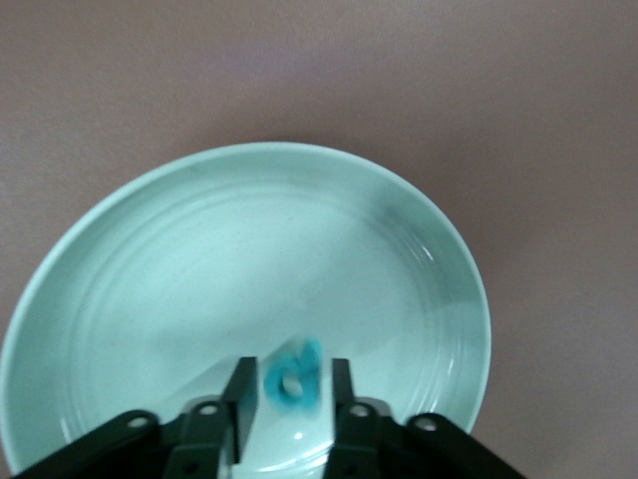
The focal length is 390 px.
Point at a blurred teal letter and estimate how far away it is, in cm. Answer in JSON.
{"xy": [293, 379], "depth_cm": 17.2}
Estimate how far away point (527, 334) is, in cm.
21.7
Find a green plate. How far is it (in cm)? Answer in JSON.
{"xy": [250, 258], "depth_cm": 16.5}
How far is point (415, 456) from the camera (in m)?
0.10
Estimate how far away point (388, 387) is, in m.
0.19
